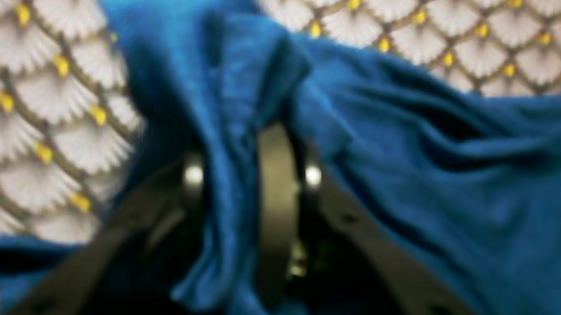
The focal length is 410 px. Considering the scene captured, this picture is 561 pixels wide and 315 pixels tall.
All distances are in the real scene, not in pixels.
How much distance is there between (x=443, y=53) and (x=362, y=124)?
0.075m

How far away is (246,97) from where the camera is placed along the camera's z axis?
0.349 ft

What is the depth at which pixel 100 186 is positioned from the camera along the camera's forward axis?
0.173m

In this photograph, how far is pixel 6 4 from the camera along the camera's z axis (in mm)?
168

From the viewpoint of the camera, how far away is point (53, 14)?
17.3 cm

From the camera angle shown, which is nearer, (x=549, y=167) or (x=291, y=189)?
(x=291, y=189)

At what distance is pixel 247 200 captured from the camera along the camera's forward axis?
0.101 meters

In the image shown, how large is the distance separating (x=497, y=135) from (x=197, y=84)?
0.160 metres

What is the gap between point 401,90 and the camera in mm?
198

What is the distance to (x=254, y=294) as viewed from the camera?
0.099m

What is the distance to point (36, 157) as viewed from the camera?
167mm

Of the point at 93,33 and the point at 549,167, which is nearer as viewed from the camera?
the point at 93,33

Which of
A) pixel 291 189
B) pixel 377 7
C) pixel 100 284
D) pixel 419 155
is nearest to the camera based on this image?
pixel 100 284

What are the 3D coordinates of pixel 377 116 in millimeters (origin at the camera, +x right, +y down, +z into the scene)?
(43, -18, 191)

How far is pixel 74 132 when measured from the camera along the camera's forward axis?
172mm

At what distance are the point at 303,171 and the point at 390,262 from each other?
3.3cm

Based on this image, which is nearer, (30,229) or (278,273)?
(278,273)

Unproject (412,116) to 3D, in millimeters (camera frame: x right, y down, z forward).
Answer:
(59, -18, 195)

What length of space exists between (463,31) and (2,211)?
24.0 centimetres

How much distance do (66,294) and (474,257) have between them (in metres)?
0.176

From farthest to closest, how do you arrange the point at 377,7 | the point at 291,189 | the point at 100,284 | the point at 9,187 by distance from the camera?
1. the point at 377,7
2. the point at 9,187
3. the point at 291,189
4. the point at 100,284

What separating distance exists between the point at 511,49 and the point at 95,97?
0.218m

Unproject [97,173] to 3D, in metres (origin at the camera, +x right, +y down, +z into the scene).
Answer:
(-0.080, 0.007, 0.173)
